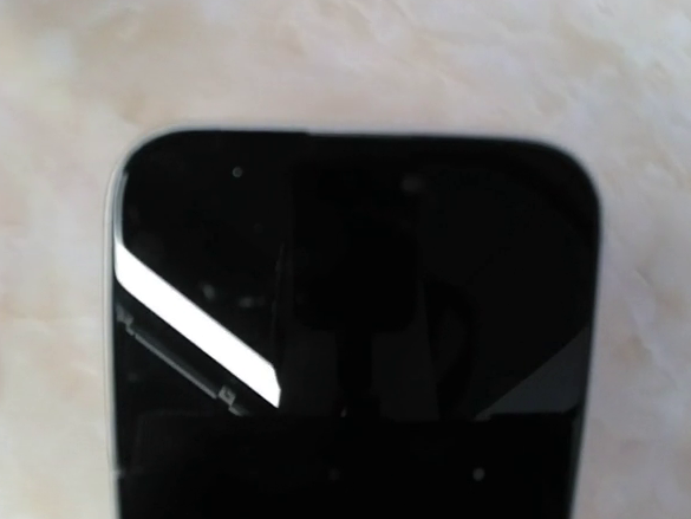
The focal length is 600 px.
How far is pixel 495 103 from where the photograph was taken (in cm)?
18.3

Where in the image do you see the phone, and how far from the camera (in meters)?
(358, 337), 0.082 meters

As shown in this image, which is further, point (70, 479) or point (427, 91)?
point (427, 91)

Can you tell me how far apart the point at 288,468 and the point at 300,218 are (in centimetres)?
3.5

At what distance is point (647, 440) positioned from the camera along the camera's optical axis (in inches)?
6.45

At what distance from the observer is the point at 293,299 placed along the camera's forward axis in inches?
3.20

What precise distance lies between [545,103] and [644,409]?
0.100 metres

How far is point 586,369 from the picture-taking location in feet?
0.547

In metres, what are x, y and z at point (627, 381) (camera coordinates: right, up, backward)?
(0.084, -0.036, -0.167)

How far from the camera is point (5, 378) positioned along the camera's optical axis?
0.145m

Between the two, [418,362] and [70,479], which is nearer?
[418,362]

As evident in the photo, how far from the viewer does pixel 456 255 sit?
0.084 metres

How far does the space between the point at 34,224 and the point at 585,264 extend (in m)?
0.160

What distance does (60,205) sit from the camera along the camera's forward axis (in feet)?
0.520

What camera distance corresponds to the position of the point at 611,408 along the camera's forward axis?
165 millimetres

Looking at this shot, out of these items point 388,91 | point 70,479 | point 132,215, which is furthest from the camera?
point 388,91

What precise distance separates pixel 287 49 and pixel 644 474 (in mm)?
166

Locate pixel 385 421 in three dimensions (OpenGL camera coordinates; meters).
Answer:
(0.006, -0.022, -0.082)
